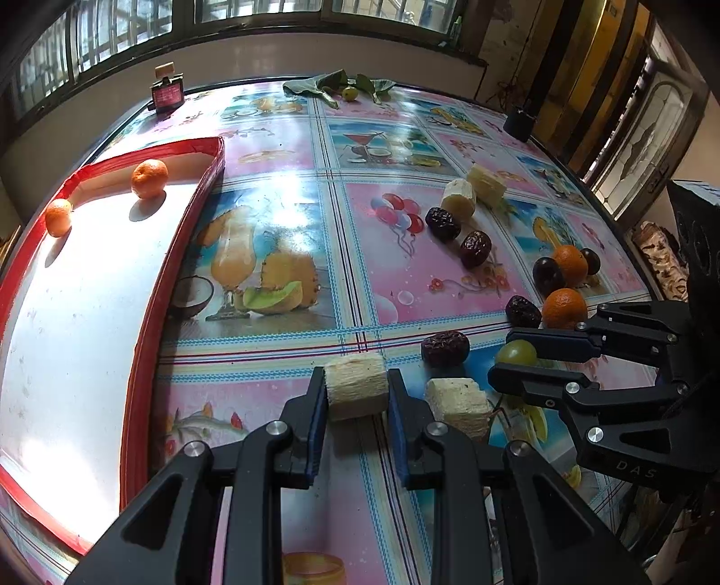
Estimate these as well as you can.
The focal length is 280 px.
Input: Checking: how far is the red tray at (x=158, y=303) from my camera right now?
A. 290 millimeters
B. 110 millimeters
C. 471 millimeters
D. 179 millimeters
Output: B.
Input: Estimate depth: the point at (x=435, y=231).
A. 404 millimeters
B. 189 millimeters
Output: B.
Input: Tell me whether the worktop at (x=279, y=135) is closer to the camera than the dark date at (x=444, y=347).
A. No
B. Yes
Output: A.
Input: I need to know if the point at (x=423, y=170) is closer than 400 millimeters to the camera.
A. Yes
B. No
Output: A.
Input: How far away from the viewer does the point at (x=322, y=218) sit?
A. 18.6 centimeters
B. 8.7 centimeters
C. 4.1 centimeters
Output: A.
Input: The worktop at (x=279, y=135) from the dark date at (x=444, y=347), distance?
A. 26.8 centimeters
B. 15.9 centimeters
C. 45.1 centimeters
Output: A.
